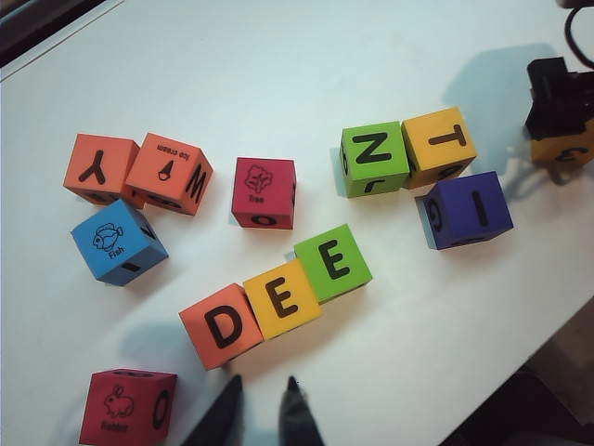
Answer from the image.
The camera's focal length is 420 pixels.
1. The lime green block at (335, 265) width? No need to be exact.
47 mm
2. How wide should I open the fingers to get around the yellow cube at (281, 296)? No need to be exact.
50 mm
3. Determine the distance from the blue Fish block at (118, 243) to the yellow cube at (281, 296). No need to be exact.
143 mm
